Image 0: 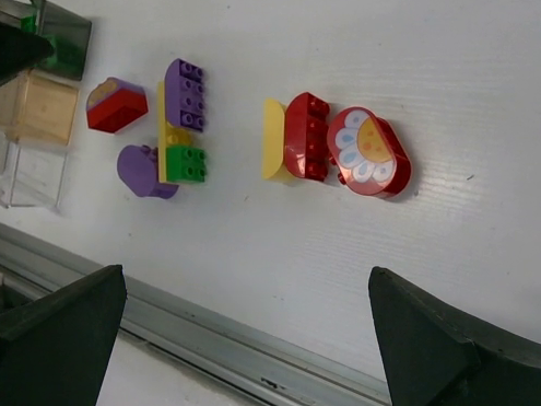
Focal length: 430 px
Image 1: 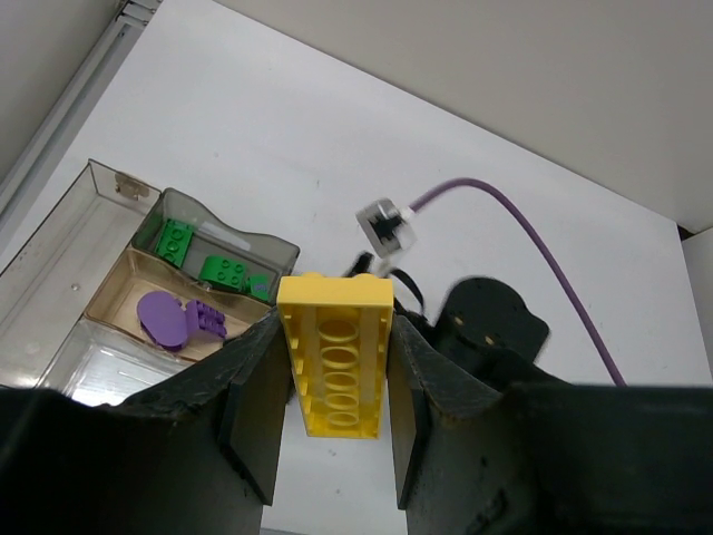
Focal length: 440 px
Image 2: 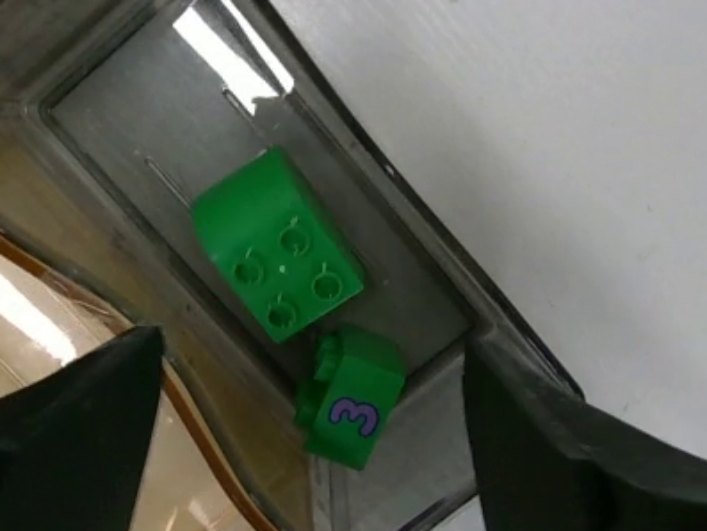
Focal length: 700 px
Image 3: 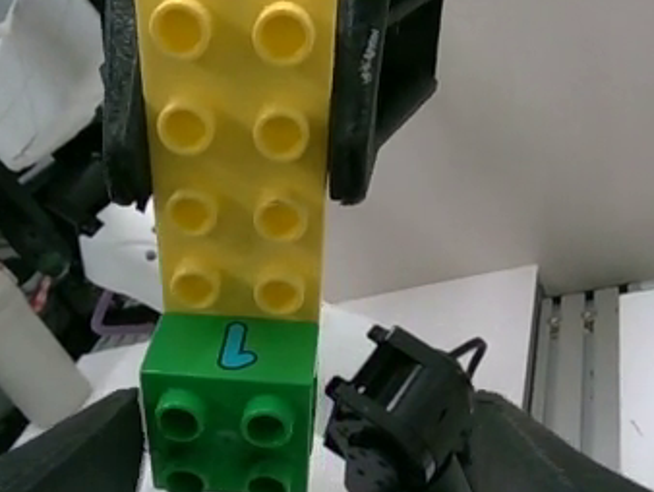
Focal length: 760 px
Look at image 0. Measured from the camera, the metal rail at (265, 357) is 367 mm away.
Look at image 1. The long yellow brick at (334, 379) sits 150 mm from the camera.
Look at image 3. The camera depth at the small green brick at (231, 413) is 131 mm.
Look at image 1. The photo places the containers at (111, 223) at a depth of 493 mm.
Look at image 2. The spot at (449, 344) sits 231 mm from the camera.
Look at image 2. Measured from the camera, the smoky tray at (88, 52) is 203 mm away.
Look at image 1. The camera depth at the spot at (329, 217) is 610 mm.
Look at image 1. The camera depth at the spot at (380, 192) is 664 mm.
